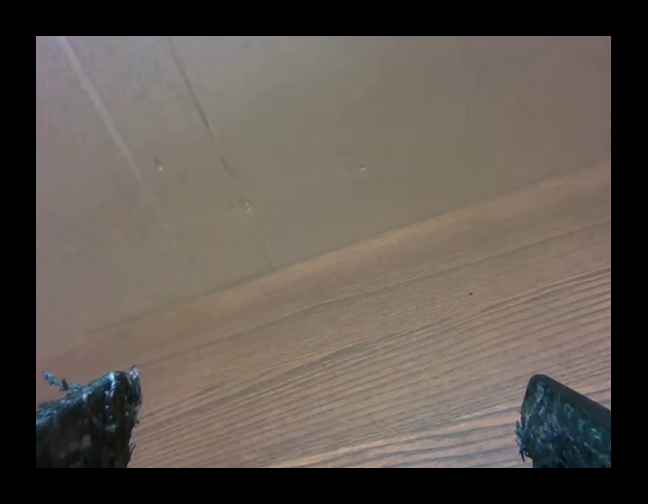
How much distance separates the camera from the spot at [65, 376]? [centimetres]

60.8 cm.

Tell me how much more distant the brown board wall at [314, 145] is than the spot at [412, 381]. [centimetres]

24.6 cm.

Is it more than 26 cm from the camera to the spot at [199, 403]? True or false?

True.

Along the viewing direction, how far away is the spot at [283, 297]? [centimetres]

56.8 cm.

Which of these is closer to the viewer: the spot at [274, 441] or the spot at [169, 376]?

The spot at [274, 441].

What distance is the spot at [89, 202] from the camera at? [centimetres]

63.3 cm.

